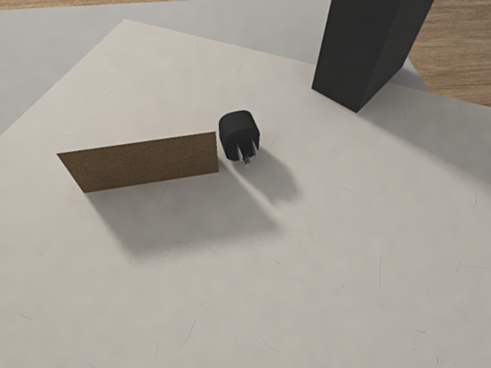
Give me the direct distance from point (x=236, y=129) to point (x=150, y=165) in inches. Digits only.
2.8
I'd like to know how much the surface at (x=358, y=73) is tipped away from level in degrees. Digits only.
90
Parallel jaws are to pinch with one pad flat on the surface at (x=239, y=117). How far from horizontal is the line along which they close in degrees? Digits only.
89
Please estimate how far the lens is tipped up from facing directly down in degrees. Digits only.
34
